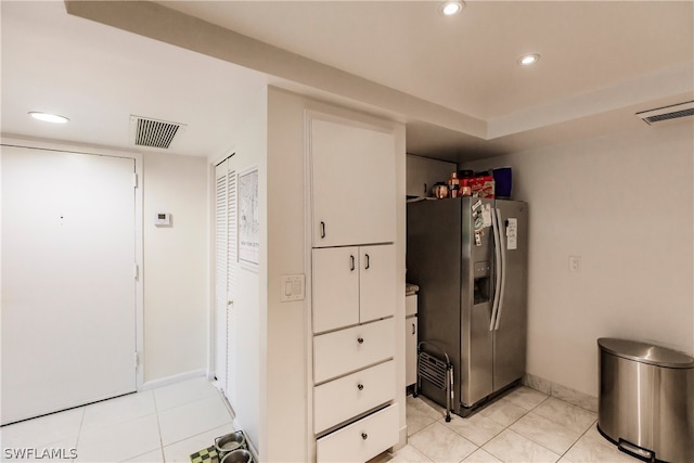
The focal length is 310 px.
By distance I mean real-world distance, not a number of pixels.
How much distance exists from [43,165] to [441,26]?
2927 mm

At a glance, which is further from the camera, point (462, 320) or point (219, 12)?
point (462, 320)

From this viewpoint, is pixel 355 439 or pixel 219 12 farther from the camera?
pixel 355 439

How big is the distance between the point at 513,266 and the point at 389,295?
1.31 metres

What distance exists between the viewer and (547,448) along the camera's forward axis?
206cm

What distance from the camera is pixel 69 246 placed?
2473 millimetres

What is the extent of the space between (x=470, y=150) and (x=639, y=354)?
191 cm

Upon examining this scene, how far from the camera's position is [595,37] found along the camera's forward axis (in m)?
1.42

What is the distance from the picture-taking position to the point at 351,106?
184cm

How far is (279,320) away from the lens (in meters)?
1.63

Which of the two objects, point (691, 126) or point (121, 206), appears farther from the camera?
point (121, 206)

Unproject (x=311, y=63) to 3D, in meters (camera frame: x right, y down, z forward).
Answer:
(-0.18, -0.85, 1.59)

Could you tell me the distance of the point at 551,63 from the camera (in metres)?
1.65

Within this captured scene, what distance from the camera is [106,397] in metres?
2.62

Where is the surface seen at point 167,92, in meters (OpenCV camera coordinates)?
(-0.93, -0.72, 1.62)

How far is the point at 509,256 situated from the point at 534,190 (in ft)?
2.32

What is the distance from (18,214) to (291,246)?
87.8 inches

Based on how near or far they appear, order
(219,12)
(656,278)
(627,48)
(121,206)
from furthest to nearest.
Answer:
(121,206) → (656,278) → (627,48) → (219,12)

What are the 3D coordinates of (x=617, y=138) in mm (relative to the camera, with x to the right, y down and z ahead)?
(2036, -702, 2363)

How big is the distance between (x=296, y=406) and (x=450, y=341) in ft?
4.39

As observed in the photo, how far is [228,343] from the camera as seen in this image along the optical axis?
99.3 inches

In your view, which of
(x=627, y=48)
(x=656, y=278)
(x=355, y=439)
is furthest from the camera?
(x=656, y=278)

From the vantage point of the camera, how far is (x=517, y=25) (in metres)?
1.33
